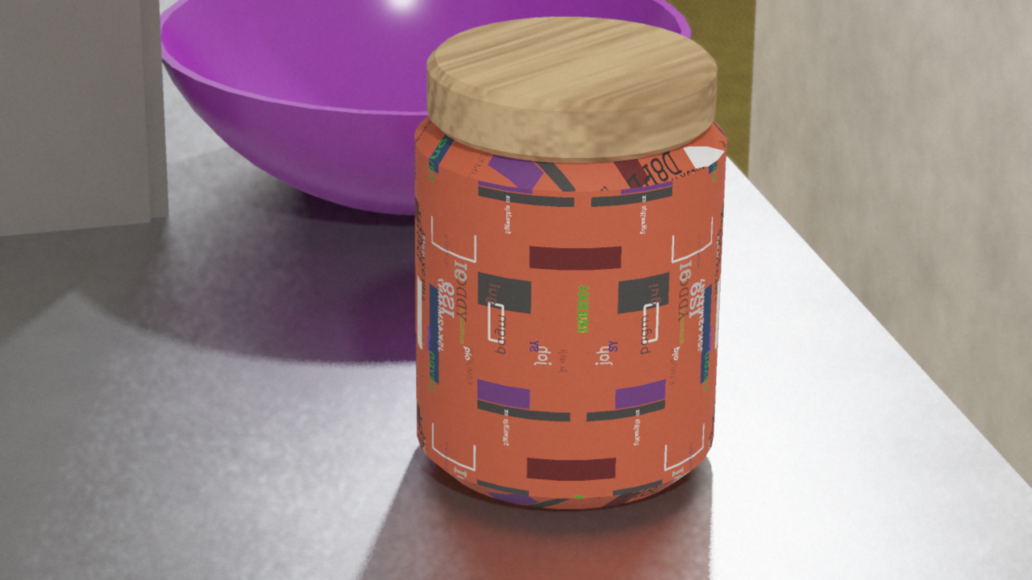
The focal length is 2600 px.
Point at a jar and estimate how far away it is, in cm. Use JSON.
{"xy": [568, 259], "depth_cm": 59.3}
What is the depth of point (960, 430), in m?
0.667
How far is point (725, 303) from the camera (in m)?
0.742
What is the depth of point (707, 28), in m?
4.106
